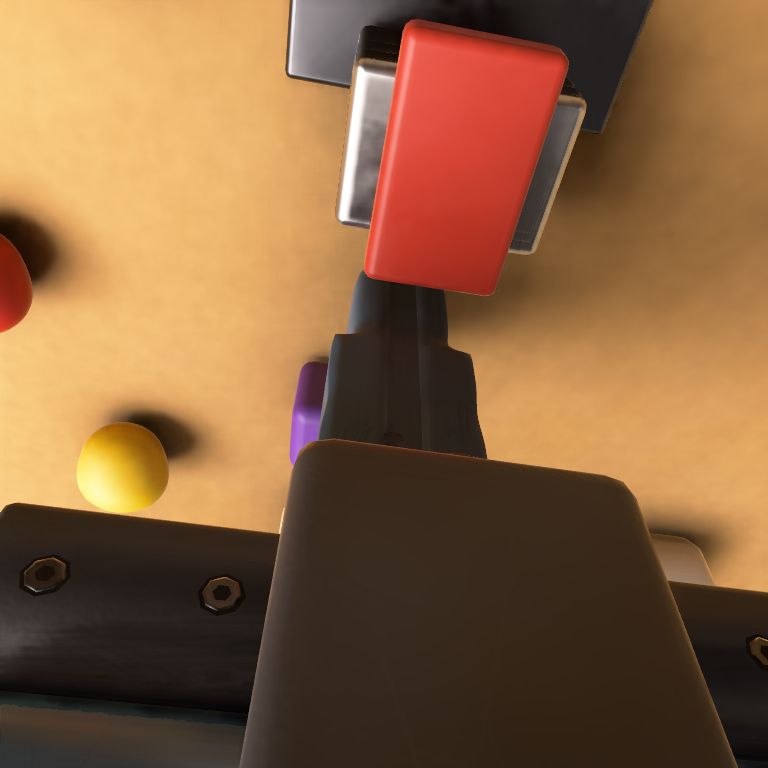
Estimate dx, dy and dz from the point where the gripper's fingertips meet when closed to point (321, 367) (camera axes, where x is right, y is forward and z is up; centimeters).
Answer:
(-1.9, 1.8, -1.1)

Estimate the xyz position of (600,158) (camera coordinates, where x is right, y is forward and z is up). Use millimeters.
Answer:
(48, 143, 50)

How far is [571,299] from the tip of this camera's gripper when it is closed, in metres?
0.05

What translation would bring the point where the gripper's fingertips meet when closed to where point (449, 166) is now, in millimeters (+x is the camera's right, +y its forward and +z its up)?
(9, -50, 21)

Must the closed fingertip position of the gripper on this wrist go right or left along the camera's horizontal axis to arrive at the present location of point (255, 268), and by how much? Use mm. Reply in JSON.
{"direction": "left", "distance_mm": 34}

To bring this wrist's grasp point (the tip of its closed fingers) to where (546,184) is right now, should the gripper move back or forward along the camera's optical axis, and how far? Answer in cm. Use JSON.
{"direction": "back", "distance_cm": 4.2}

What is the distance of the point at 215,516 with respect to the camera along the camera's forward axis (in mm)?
227

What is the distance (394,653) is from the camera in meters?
0.04

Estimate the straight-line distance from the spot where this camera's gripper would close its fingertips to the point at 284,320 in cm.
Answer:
3.2

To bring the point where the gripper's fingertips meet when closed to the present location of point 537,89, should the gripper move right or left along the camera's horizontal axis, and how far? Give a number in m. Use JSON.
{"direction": "right", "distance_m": 0.022}

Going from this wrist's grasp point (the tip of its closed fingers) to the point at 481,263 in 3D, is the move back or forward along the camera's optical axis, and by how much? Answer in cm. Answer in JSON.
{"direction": "back", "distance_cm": 3.8}

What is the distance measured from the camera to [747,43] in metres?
0.13

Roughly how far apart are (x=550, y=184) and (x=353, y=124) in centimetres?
3.7

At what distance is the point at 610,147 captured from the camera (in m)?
0.14

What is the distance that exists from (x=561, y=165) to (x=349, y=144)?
0.04 meters

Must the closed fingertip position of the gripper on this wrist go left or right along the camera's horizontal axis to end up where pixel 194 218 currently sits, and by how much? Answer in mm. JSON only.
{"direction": "left", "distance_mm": 47}

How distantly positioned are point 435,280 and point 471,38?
4.1cm

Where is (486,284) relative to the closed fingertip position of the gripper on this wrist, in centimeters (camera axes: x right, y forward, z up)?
(1.8, -3.5, 0.3)

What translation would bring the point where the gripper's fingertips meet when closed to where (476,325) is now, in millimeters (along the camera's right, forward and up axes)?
(23, 15, 0)

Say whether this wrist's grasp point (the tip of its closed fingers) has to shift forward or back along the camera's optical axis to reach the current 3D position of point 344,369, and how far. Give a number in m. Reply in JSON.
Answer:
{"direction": "back", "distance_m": 0.042}
